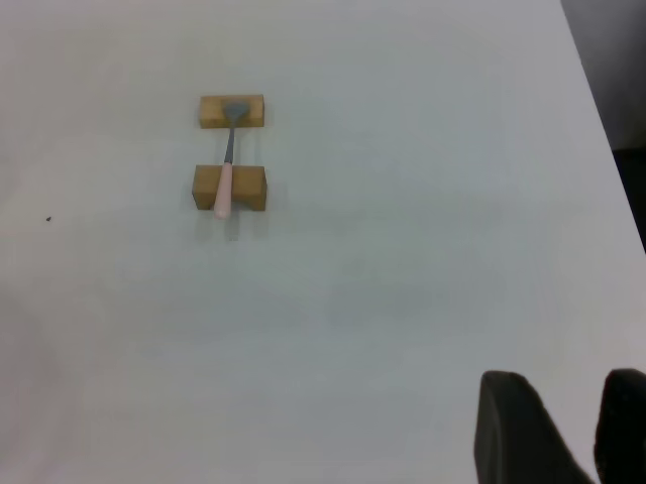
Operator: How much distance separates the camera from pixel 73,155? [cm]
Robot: 58 cm
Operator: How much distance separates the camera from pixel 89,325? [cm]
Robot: 49 cm
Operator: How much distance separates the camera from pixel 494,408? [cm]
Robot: 11 cm
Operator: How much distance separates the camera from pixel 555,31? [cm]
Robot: 65 cm
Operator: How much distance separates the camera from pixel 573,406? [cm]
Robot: 46 cm
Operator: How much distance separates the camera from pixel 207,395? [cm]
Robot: 46 cm
